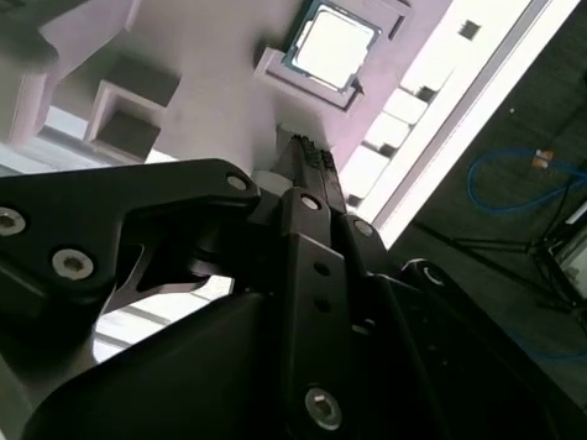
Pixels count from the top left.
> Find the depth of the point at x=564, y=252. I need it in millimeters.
1307 millimeters
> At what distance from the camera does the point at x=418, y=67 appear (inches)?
10.6 inches
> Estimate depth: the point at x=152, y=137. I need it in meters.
0.268 meters
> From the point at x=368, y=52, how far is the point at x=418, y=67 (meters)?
0.034 meters
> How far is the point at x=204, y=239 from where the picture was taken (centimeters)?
11.1 centimeters
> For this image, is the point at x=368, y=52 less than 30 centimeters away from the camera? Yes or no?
yes
